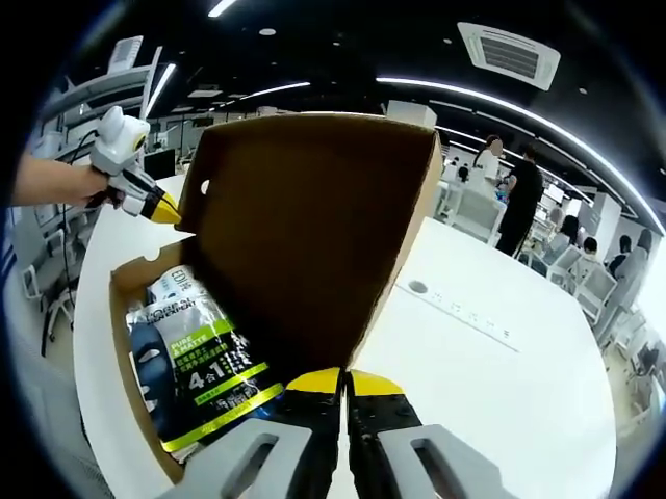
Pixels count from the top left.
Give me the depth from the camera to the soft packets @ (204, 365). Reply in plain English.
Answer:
The estimated depth of the soft packets @ (204, 365) from the camera is 143 mm.
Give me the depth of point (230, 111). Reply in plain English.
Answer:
The estimated depth of point (230, 111) from the camera is 4802 mm.
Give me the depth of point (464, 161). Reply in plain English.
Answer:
The estimated depth of point (464, 161) from the camera is 5329 mm.
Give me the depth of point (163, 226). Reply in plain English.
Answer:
The estimated depth of point (163, 226) from the camera is 469 mm.
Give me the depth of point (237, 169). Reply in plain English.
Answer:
The estimated depth of point (237, 169) from the camera is 203 mm.
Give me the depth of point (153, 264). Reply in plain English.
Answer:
The estimated depth of point (153, 264) from the camera is 227 mm.
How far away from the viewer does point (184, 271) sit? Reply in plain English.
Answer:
From where the picture was taken, point (184, 271) is about 244 mm away.
